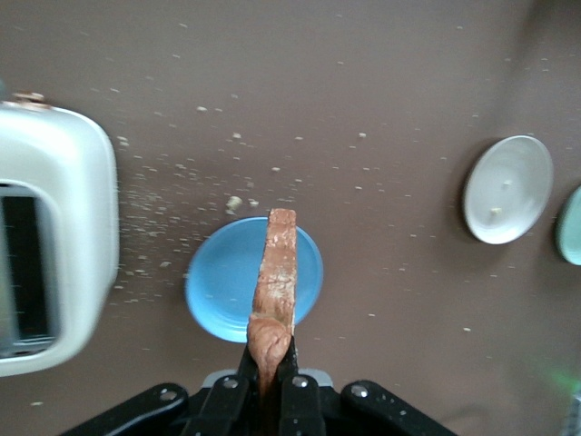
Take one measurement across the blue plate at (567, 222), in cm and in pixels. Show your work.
True size: about 13.4 cm
Edge pixels: (568, 199), (568, 261)
Size in the image = 261 - 199 = 62 px
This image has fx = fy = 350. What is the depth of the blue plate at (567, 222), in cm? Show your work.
Distance = focal length * true size / size in the image = 350 * 13.4 / 62 = 75.6 cm
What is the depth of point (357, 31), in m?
0.473
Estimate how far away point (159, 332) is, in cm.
50.3
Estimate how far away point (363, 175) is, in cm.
54.0
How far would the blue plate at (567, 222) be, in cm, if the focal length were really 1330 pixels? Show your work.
Distance = focal length * true size / size in the image = 1330 * 13.4 / 62 = 287.5 cm
